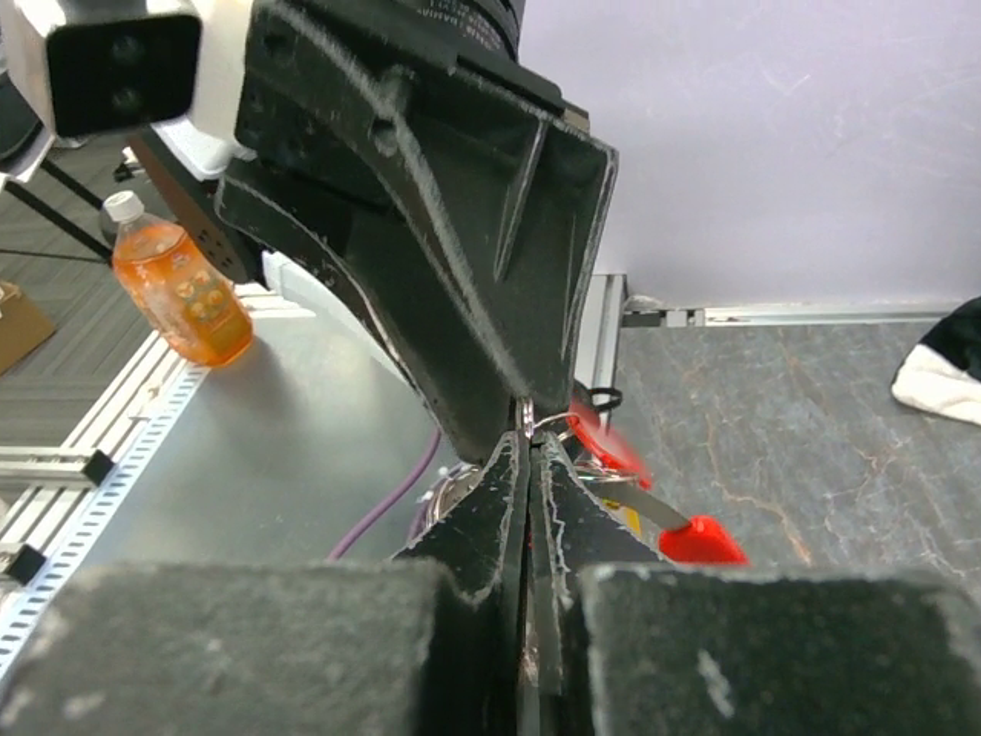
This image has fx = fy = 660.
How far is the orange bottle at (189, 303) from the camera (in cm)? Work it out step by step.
Physical size ≈ 20.3 cm
Edges: (104, 204), (236, 357)
Size in pixels = √((236 − 104)² + (357 − 204)²) = 202 px
Distance = focal length × physical size / size in pixels = 660 × 20.3 / 202 = 66.3 cm
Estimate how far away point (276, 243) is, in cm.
20.5
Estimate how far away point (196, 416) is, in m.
0.709
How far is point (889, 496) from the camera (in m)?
0.513
